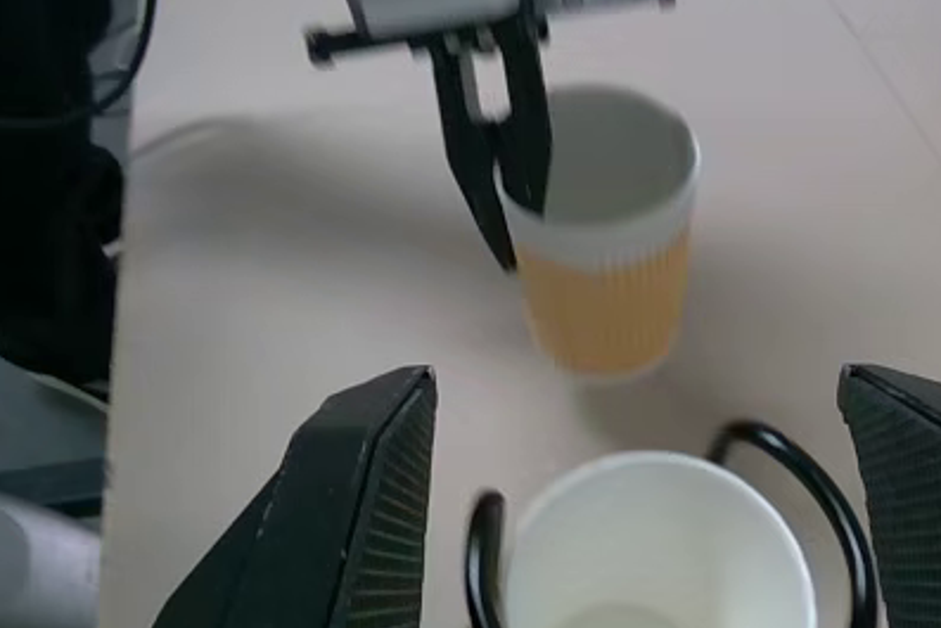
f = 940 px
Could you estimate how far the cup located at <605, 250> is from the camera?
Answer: 29.7 cm
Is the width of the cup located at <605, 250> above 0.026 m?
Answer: yes
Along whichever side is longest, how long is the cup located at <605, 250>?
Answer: 10.4 cm
